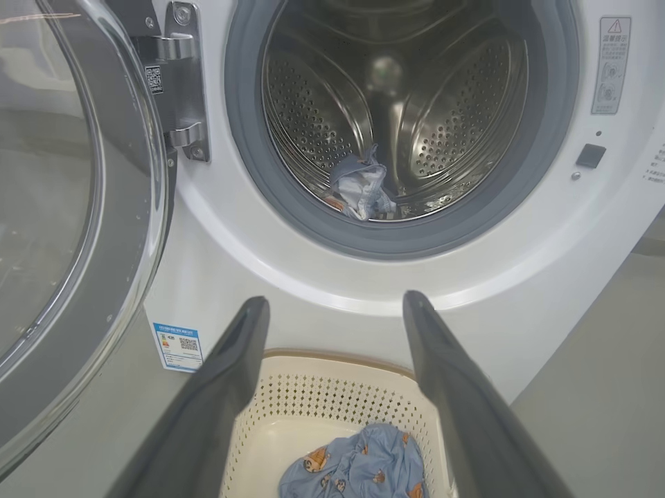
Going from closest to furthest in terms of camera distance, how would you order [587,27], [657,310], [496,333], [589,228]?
[587,27] < [589,228] < [496,333] < [657,310]

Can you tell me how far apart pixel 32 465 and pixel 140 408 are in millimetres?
136

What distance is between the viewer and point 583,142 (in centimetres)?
30.2

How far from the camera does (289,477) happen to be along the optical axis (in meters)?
0.45

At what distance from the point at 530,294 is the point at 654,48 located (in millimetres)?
262

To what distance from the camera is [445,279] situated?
40.9cm

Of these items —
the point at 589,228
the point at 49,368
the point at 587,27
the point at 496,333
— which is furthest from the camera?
the point at 496,333

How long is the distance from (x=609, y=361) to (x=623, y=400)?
0.328 feet

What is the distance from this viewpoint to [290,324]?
0.45 metres

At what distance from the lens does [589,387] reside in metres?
0.63

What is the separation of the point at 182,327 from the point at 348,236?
0.27 metres

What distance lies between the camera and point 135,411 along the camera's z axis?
0.50m

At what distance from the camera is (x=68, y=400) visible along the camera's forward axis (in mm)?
173

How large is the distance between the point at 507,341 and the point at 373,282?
197 millimetres

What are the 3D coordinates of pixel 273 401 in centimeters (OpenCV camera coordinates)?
(-8.4, 22.1, 49.2)

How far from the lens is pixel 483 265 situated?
391mm

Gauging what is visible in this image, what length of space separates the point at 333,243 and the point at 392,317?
127 millimetres

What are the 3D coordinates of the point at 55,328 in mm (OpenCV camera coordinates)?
(-168, 49, 207)

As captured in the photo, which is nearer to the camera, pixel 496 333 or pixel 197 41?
pixel 197 41

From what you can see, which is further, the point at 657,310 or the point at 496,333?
the point at 657,310

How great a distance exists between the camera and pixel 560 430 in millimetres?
549

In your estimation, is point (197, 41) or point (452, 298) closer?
point (197, 41)

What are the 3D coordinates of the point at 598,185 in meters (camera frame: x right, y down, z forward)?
(0.266, -0.064, 0.321)
